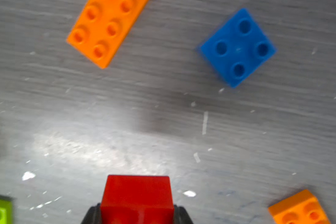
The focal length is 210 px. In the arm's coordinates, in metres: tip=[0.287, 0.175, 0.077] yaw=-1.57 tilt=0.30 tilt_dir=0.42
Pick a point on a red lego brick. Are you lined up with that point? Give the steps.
Red lego brick: at (136, 194)
Going straight down, the gripper lands at: (145, 216)
Gap right in the image ≈ -0.004 m
Gap up in the image ≈ 0.010 m
Image right, in the arm's axes = (cos(yaw), sin(yaw)) = (cos(-1.57), sin(-1.57)) = (0.001, -1.000)
Image up, in the arm's axes = (-sin(yaw), cos(yaw)) = (1.000, 0.001)
Move = gap right * image right + gap up * image up = -0.004 * (0.001, -1.000) + 0.010 * (1.000, 0.001) = (0.010, 0.004) m
Target = tip + move = (0.287, 0.175) + (0.010, 0.004) = (0.297, 0.179) m
Length of the move = sqrt(0.010^2 + 0.004^2) = 0.011 m
Lined up (within 0.02 m)? 0.011 < 0.02, so yes
